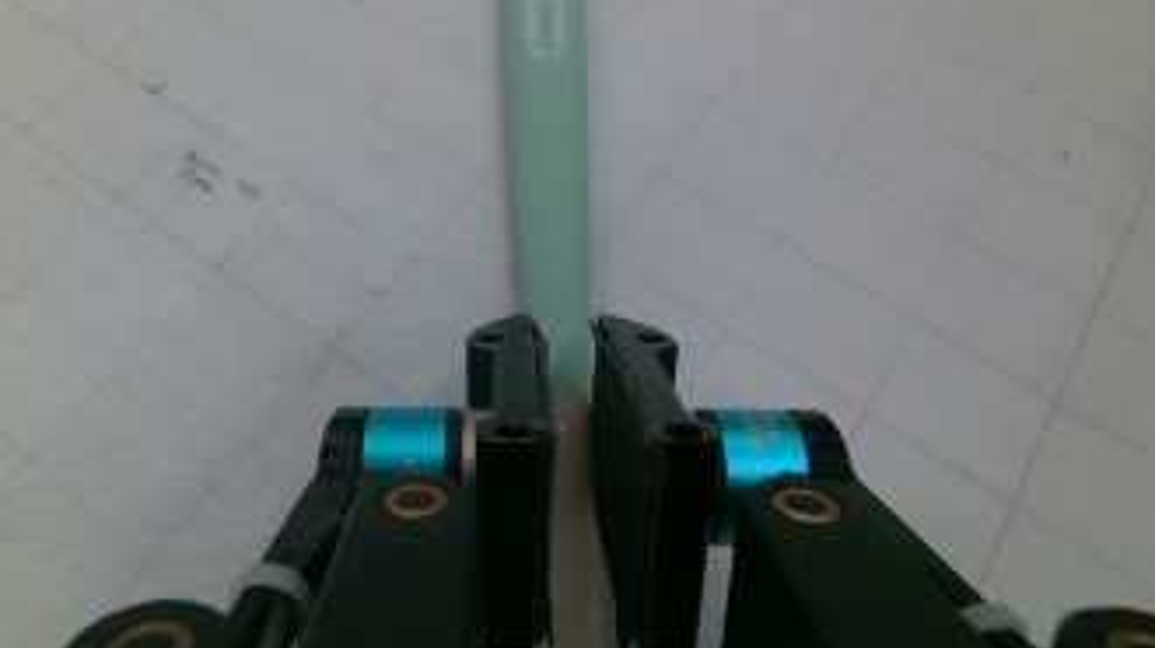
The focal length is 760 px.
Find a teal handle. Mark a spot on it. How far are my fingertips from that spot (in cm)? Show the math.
Where the fingertips would meet: at (555, 396), depth ≈ 11.4 cm
Teal handle: at (544, 40), depth ≈ 14.3 cm
Ahead = object depth - fingertip depth = 14.3 - 11.4 = 2.9 cm
Right of the fingertips ≈ 0.1 cm
Down from the fingertips ≈ -6.5 cm
Total distance = sqrt(ahead^2 + right^2 + down^2) = sqrt(2.9^2 + 0.1^2 + (-6.5)^2) = 7.1 cm
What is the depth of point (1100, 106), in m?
0.14
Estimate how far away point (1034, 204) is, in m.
0.13
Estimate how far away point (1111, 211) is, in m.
0.13
